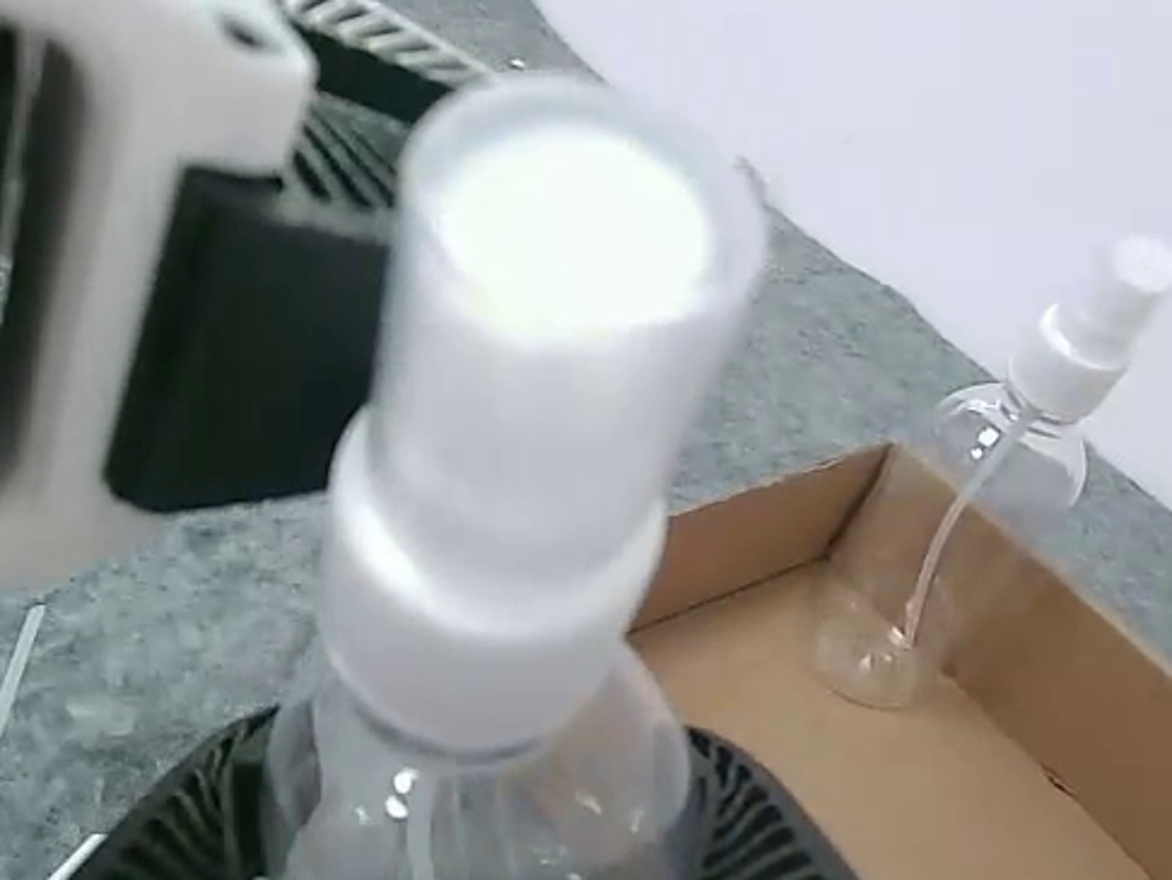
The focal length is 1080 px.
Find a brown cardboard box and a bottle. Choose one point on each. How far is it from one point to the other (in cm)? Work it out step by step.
Brown cardboard box: pixel (1050, 823), depth ≈ 29.8 cm
Bottle: pixel (994, 466), depth ≈ 27.1 cm
Difference across the image ≈ 10.0 cm
Depth difference = 29.8 − 27.1 = 2.7 cm
Distance = √(difference across the image² + depth difference²) = √(10.0² + 2.7²) = 10.4 cm
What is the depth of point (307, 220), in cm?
7.2
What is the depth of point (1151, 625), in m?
0.385
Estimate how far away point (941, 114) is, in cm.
49.0
